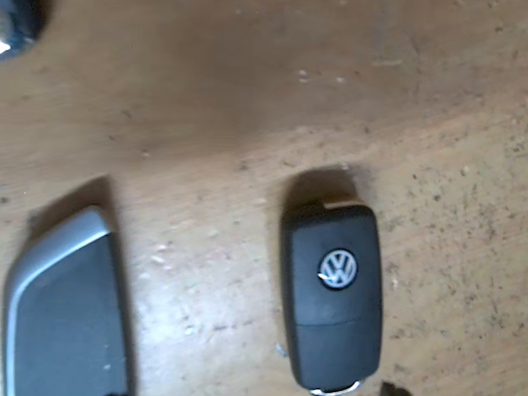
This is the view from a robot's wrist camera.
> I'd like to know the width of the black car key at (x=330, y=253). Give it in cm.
3.2
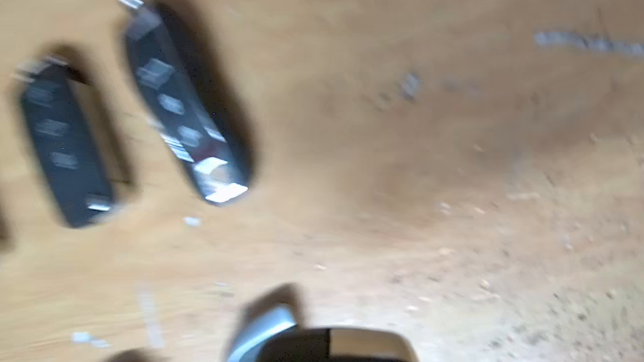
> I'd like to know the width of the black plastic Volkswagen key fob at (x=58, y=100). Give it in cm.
3.0
